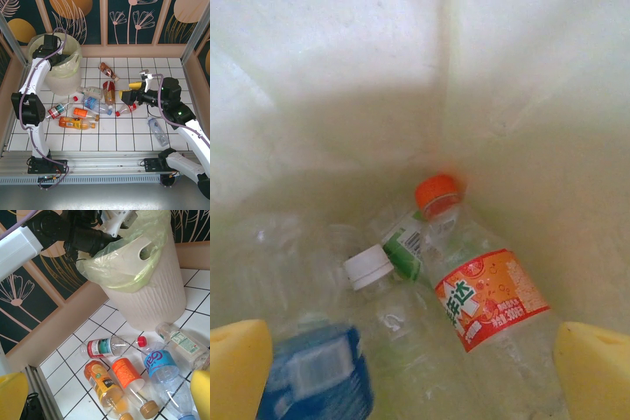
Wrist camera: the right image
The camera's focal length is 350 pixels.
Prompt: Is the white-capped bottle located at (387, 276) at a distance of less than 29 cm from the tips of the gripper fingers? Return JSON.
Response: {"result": true}

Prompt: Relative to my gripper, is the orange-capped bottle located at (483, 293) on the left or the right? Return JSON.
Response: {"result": "right"}

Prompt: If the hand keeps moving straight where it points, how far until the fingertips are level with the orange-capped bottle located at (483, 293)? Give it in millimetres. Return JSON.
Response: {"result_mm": 83}

